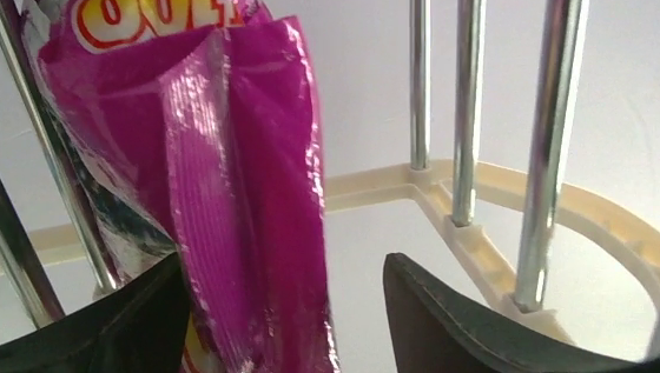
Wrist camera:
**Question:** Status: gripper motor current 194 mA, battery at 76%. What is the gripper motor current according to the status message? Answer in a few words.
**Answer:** 194 mA

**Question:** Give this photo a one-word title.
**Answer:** Packet

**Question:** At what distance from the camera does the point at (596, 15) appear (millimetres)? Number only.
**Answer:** 391

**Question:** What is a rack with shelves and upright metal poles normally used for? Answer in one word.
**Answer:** Storage

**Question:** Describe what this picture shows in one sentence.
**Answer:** A shiny magenta packet stands between two dark gripper fingers, on or near a rack with cream plastic edges and upright metal rods.

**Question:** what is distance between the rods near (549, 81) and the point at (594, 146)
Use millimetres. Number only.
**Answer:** 334

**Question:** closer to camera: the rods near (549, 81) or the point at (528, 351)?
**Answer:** point at (528, 351)

